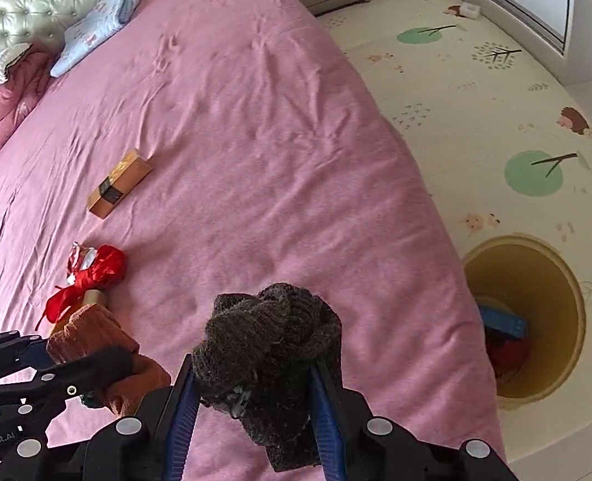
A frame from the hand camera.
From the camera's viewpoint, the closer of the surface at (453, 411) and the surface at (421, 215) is the surface at (453, 411).
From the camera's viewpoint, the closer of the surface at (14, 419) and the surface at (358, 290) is the surface at (14, 419).
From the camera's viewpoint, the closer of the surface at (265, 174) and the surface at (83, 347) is the surface at (83, 347).
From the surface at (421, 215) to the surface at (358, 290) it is 108 mm.
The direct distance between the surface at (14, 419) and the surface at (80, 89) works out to 1172 mm.
